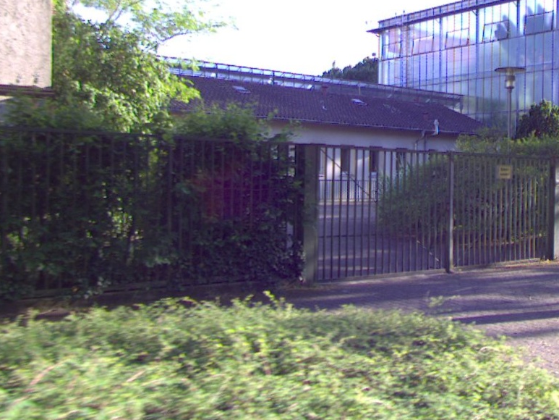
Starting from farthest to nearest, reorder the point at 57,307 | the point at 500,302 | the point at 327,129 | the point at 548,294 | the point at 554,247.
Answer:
the point at 327,129
the point at 554,247
the point at 548,294
the point at 500,302
the point at 57,307

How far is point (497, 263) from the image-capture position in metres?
10.7

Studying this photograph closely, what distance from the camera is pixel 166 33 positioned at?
50.6 ft

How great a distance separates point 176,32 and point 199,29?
26.7 inches

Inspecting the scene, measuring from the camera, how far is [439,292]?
8288mm

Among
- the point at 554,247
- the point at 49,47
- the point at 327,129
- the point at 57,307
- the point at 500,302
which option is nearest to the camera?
the point at 57,307

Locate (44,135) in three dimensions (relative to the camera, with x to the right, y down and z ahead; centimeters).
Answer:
(-225, -71, 732)

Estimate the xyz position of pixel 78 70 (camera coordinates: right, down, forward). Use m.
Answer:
(-3.43, -2.33, 12.94)

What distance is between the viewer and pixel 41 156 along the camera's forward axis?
7151 millimetres

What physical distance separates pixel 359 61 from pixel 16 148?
6704 centimetres

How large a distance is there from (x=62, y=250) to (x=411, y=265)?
526cm

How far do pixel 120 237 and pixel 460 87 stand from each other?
37894mm

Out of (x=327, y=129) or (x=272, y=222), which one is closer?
(x=272, y=222)

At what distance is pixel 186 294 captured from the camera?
7.82 metres

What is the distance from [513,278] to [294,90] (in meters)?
25.8

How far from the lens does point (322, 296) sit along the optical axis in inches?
317

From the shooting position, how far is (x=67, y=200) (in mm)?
7217

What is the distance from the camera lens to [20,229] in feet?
23.1

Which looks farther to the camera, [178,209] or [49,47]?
[49,47]

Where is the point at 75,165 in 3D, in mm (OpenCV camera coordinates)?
(-1971, -426, 7385)

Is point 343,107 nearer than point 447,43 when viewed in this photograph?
Yes

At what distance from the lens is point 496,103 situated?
40680 mm

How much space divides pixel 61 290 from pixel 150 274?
2.93 feet
